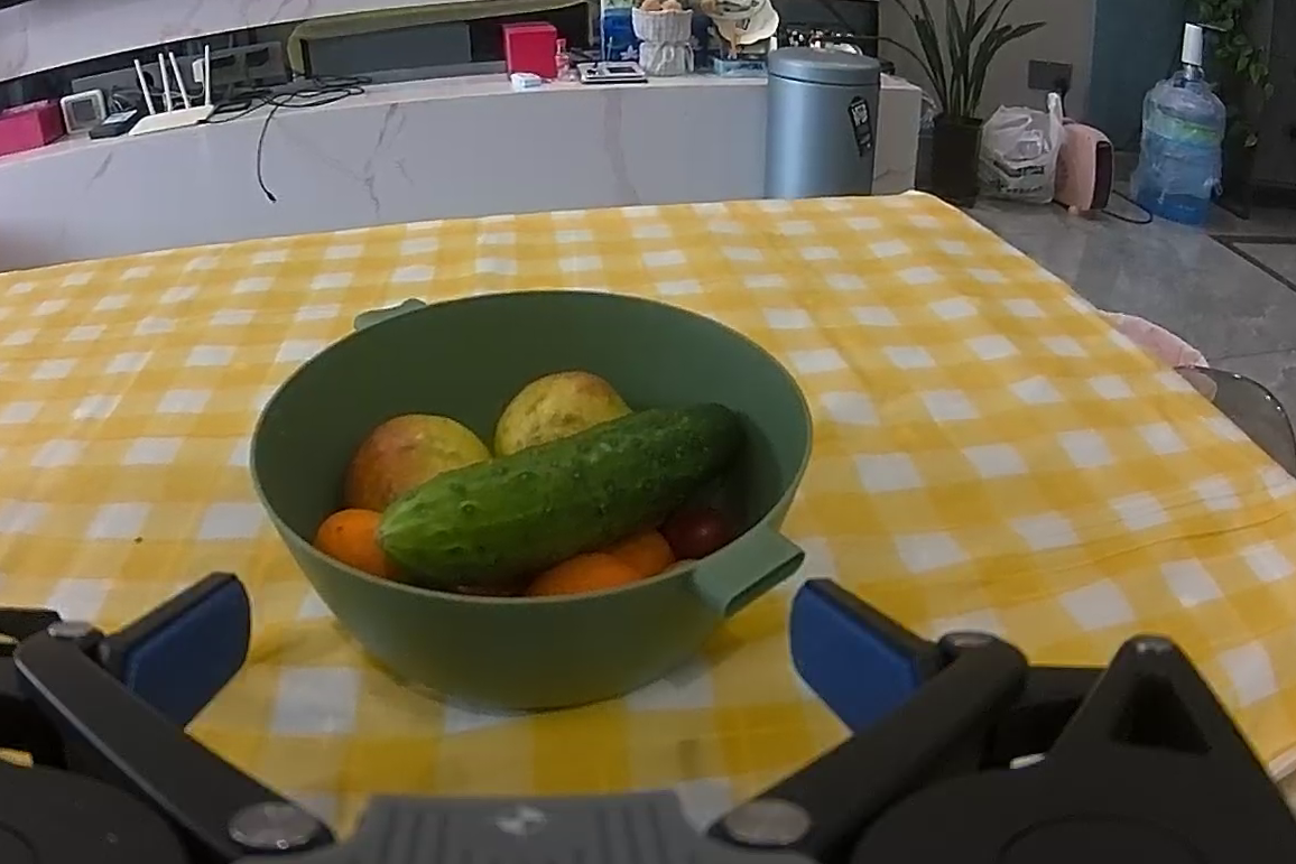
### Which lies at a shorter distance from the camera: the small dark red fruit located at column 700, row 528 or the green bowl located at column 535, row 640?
the green bowl

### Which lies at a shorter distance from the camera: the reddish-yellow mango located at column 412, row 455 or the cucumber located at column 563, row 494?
the cucumber

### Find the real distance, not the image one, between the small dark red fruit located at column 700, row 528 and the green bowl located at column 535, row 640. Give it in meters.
about 0.104m

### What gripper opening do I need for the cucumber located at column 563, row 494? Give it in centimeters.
about 3.8cm

